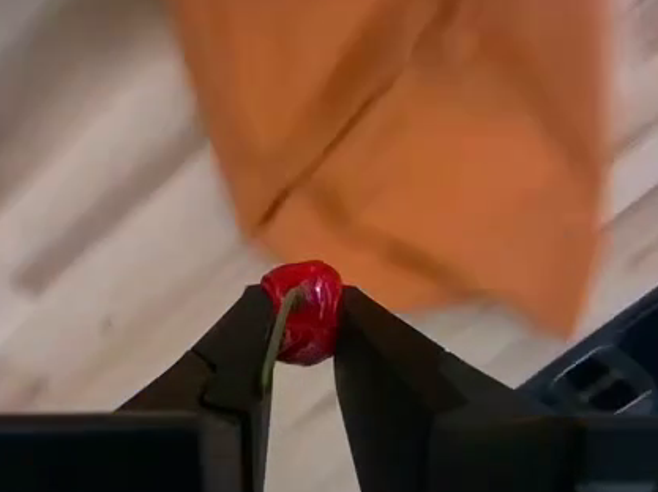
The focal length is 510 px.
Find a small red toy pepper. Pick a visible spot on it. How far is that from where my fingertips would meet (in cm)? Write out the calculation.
Where the fingertips would meet: pixel (311, 313), depth ≈ 11.0 cm
Small red toy pepper: pixel (308, 342), depth ≈ 9.8 cm
Forward = object depth - fingertip depth = 9.8 - 11.0 = -1.2 cm
Right of the fingertips ≈ -0.2 cm
Down from the fingertips ≈ 0.4 cm
Total distance = sqrt(forward^2 + right^2 + down^2) = sqrt((-1.2)^2 + (-0.2)^2 + 0.4^2) = 1.3 cm
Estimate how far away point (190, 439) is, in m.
0.034
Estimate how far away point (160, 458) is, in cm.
3.5
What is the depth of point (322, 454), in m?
0.379
